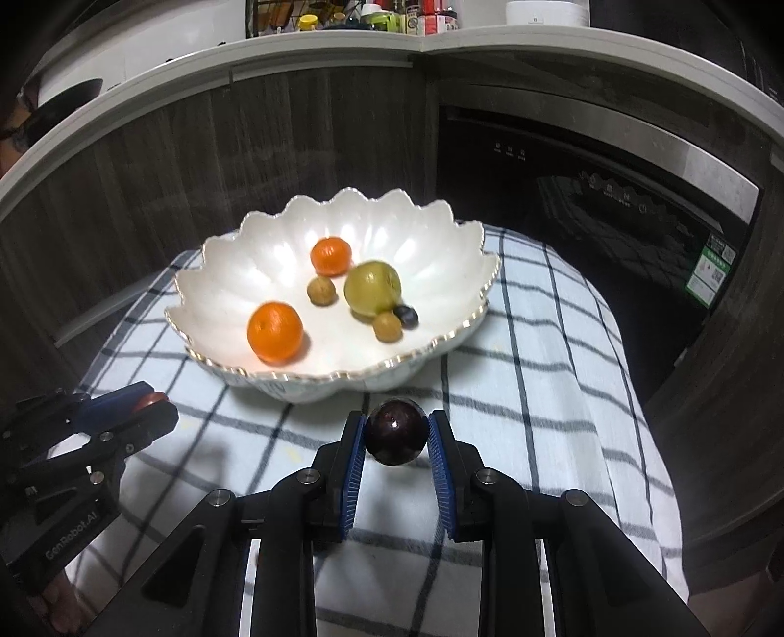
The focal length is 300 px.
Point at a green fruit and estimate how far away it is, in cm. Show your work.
Position in the image: (371, 290)
Endpoints: (345, 298), (398, 278)
Apparent size = √((398 − 345)² + (298 − 278)²) = 57 px
Physical size ≈ 4.7 cm
Distance = focal length × physical size ÷ apparent size = 300 × 4.7 ÷ 57 = 24.7 cm
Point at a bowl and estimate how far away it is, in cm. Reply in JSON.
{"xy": [249, 268], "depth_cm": 30.1}
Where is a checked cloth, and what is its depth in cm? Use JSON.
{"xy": [540, 390], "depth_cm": 20.9}
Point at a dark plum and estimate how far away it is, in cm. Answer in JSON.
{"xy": [396, 429], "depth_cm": 10.8}
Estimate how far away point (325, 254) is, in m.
0.293
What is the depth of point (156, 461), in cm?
16.3
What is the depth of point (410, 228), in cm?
32.1
